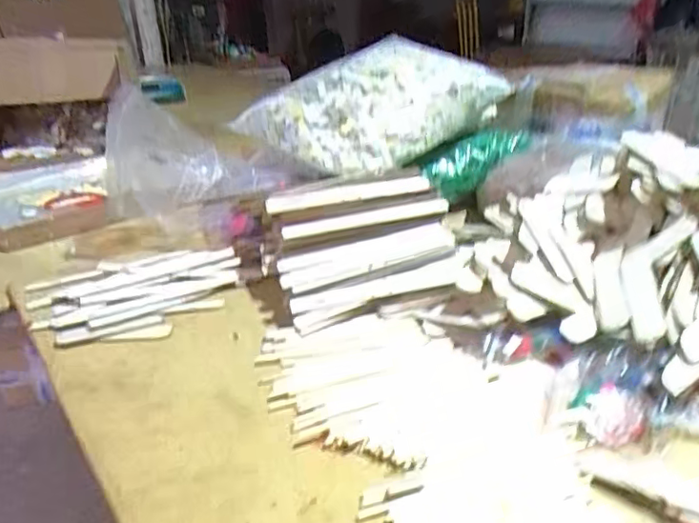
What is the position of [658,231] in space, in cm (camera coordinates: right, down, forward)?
(31.1, -3.0, 56.6)

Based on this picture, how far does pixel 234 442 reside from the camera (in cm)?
47.1

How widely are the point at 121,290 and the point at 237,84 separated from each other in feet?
6.922

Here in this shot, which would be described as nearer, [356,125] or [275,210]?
[275,210]

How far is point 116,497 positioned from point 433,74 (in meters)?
0.679

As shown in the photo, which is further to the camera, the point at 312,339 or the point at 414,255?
the point at 414,255

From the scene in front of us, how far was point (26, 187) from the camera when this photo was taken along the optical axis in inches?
41.50

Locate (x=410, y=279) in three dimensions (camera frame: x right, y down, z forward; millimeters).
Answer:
(68, 20, 635)

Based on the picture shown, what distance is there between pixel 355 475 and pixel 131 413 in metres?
0.208

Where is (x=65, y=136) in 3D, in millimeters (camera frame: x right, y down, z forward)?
(-604, -265, 1301)

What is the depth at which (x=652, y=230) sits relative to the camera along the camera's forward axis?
569 millimetres

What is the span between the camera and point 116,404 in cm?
51.8

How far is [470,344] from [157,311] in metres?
0.340

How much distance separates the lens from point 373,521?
39.0 centimetres

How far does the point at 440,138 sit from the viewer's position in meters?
0.868

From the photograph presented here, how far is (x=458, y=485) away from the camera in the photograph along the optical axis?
397 millimetres

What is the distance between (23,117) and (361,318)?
107.3cm

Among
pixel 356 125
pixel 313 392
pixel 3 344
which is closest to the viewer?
pixel 313 392

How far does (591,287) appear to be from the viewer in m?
0.574

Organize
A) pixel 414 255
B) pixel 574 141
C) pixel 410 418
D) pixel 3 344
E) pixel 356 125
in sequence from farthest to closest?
pixel 3 344 → pixel 574 141 → pixel 356 125 → pixel 414 255 → pixel 410 418

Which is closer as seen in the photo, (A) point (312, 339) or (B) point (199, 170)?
(A) point (312, 339)

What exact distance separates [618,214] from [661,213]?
4.9 centimetres

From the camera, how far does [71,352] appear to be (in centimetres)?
58.6
